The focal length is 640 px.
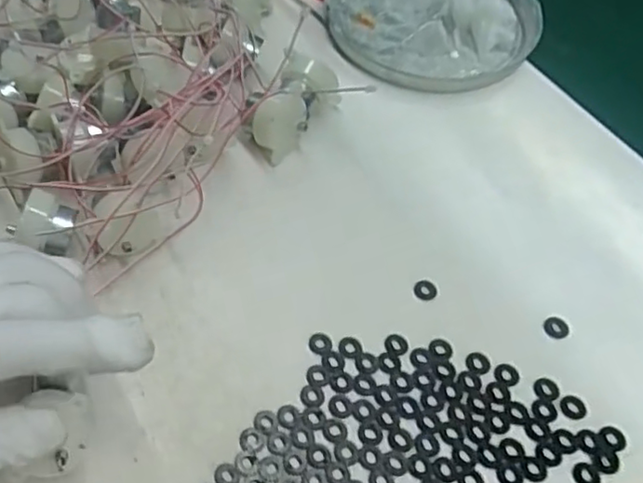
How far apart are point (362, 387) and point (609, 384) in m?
0.11

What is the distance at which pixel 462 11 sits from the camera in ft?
1.46

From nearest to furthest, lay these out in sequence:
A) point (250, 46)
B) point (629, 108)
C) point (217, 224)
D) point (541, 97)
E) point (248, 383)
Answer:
point (248, 383) < point (217, 224) < point (250, 46) < point (541, 97) < point (629, 108)

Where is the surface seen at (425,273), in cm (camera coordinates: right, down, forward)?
(4.8, 1.6, 33.8)

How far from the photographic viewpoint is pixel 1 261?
9.92 inches

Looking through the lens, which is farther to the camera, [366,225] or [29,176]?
[366,225]

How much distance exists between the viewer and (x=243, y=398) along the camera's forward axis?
0.28 metres

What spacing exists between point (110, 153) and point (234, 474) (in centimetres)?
17.5

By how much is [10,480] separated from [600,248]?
304mm

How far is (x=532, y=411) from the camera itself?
0.31m

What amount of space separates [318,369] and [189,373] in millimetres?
59

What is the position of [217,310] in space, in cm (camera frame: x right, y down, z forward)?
(-5.2, 3.4, 30.6)

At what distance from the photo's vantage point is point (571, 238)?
0.36m

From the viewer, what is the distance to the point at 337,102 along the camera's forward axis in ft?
1.28

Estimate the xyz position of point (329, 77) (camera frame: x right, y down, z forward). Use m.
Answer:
(0.001, -0.092, 0.370)

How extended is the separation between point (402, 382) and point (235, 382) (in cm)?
7.5

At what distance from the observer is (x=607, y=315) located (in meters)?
0.34

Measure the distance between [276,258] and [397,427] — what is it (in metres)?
0.10

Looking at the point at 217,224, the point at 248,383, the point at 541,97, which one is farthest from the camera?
the point at 541,97

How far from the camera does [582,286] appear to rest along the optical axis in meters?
0.35

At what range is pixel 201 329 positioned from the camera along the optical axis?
29.8 centimetres

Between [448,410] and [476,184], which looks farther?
[476,184]

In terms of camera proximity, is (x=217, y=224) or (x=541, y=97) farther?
(x=541, y=97)
